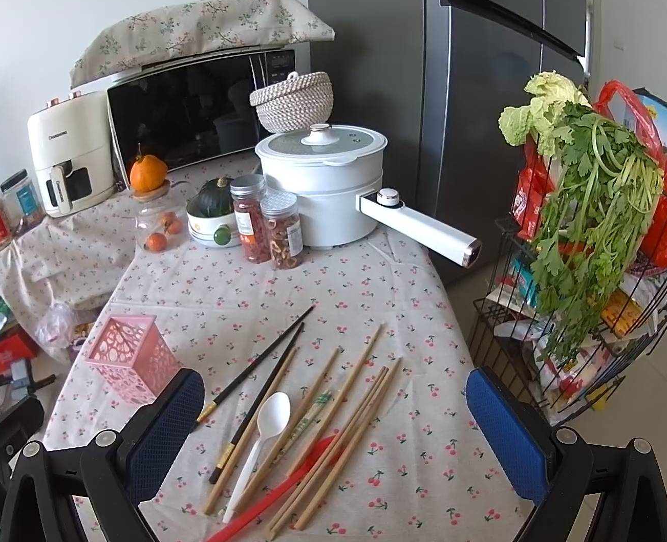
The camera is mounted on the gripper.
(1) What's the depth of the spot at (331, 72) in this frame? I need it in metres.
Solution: Roughly 0.824 m
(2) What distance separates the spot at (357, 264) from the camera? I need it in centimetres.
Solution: Roughly 53.6 cm
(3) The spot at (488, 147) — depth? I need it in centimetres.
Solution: Roughly 67.0 cm
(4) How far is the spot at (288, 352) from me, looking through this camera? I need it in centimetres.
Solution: Roughly 39.6 cm
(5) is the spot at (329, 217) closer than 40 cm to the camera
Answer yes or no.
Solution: No
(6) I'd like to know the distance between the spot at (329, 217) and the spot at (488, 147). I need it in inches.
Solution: Roughly 18.5 in
